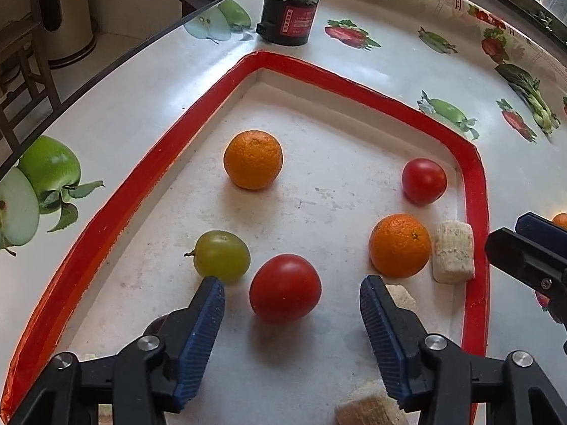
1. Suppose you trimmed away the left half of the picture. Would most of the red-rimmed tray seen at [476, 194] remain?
Yes
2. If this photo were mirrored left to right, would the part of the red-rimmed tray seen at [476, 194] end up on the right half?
No
